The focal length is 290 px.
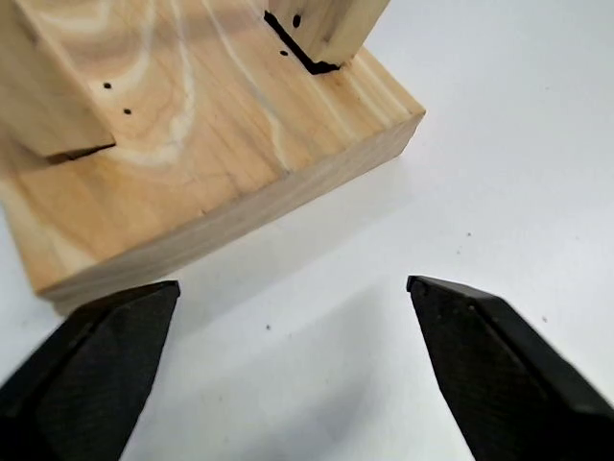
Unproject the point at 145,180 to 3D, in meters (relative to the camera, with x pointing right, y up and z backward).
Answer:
(-0.053, 0.024, -0.098)

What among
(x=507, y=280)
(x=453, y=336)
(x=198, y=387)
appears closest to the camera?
(x=453, y=336)

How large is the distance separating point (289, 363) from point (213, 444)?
0.035 metres

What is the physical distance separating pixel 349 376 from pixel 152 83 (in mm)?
137

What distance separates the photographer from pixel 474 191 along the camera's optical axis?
15.4 centimetres

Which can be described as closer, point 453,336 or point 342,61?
point 453,336

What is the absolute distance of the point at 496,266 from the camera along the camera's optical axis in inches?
5.46

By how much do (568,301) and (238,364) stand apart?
0.153 metres

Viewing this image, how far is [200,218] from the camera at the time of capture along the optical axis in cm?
9.8

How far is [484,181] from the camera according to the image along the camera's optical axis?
15.7 centimetres

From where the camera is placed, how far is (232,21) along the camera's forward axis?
5.44 inches

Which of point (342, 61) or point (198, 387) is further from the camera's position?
point (342, 61)

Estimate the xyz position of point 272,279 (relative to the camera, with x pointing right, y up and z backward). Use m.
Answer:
(-0.013, -0.012, -0.121)

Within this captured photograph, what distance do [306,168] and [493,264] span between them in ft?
0.331

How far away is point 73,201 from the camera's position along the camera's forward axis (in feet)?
0.301

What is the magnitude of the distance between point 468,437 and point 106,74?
6.57 inches

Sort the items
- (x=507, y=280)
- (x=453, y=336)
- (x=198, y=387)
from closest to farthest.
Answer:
(x=453, y=336) → (x=198, y=387) → (x=507, y=280)

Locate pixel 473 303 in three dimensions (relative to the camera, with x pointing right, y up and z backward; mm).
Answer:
(40, -12, -68)

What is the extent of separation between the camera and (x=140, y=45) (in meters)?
0.122

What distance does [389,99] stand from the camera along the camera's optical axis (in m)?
0.137

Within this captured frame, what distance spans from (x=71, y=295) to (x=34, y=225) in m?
0.024

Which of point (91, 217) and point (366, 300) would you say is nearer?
point (91, 217)

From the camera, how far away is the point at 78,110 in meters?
0.089
